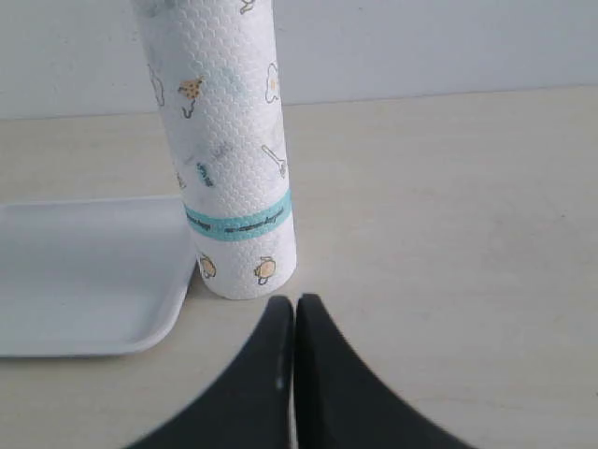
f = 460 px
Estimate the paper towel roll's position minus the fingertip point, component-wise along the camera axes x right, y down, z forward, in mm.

(-48, -119, 137)

